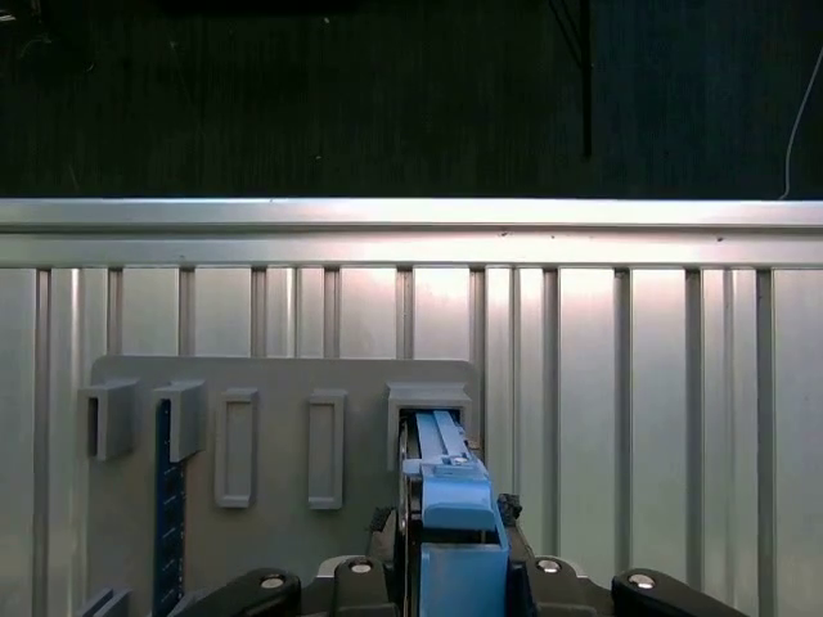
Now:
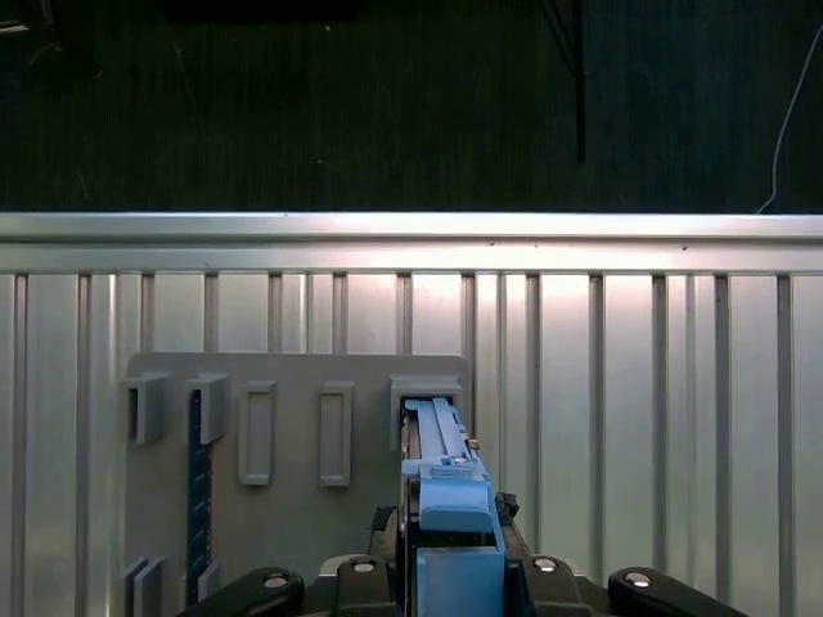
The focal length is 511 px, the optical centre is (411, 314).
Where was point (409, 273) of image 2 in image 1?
[411, 267]
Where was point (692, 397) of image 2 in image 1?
[730, 407]
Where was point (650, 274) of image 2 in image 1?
[682, 268]
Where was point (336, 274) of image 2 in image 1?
[328, 268]
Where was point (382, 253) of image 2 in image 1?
[380, 245]
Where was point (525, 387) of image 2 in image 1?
[541, 396]
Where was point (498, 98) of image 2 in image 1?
[502, 92]
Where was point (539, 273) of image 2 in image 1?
[557, 267]
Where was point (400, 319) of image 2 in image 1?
[400, 319]
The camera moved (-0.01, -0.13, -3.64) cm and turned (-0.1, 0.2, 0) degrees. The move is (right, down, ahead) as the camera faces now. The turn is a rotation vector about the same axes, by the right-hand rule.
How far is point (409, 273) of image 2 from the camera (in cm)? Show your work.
Same point in image 1: (411, 267)
Lens distortion: small
With the camera's turn undone = (411, 267) rotated by (0.1, -0.2, 0) degrees = (409, 266)
Parallax in y = 266 - 273 = -7 px, too small to triangulate
Estimated depth ~ 31.5 cm
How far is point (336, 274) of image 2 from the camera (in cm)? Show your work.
Same point in image 1: (328, 268)
Lens distortion: small
With the camera's turn undone = (328, 268) rotated by (0.1, -0.2, 0) degrees = (326, 267)
Parallax in x = 326 - 336 = -10 px
Pixels from centre = 326 - 411 = -85 px
Depth = (focal length * move right - pixels from centre * move ahead) / parallax = (511 * (-0.01) - (-85) * (-3.64)) / (-10) = (-5.11 - 309.4) / (-10) = -314.51 / (-10) = 31.5 cm
